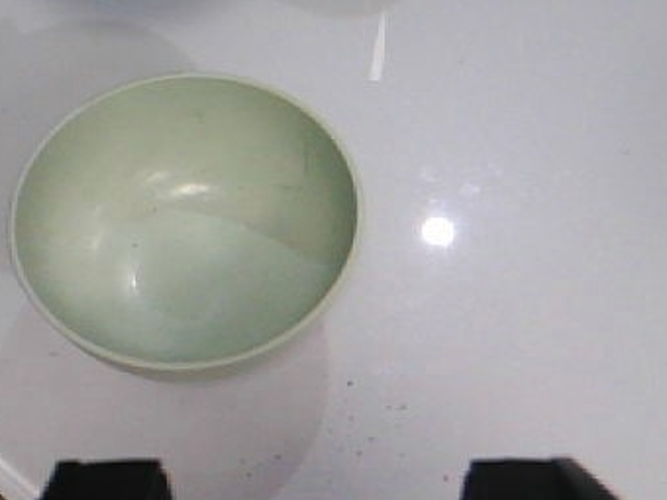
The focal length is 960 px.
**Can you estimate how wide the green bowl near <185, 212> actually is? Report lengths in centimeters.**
12.8 centimeters

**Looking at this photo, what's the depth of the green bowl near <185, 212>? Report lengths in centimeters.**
41.1 centimeters

